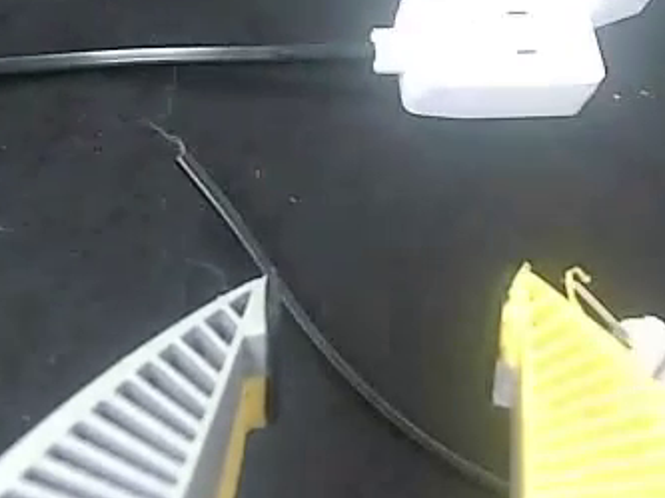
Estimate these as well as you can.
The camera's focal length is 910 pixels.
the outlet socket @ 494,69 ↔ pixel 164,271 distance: 9.2 centimetres
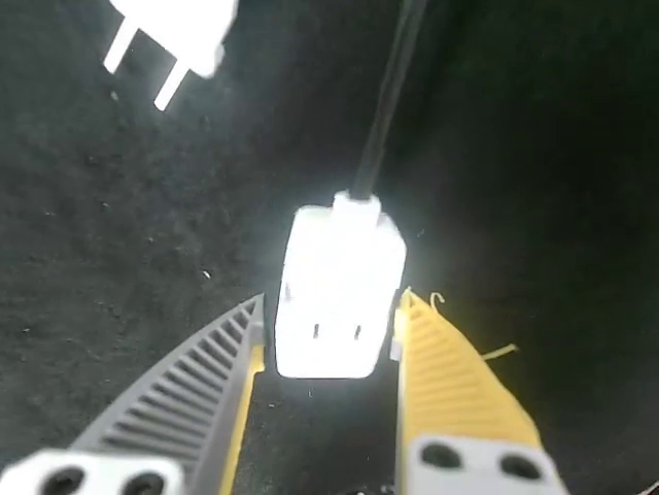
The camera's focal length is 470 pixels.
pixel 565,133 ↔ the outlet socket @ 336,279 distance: 7.2 centimetres
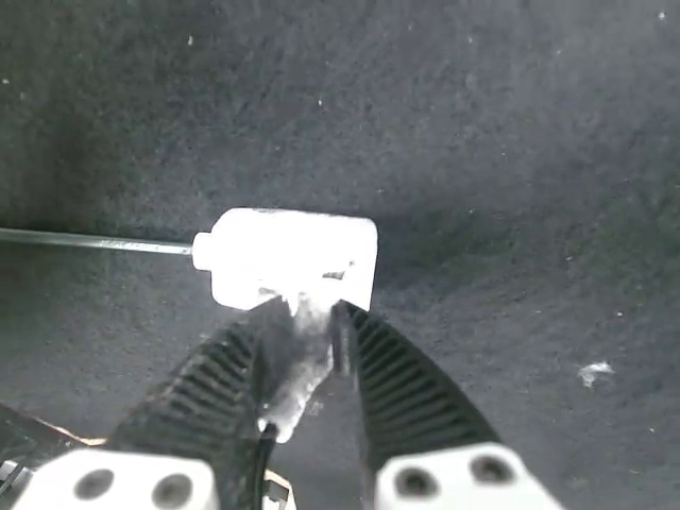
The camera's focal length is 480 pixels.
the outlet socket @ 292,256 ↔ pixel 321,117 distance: 3.9 centimetres
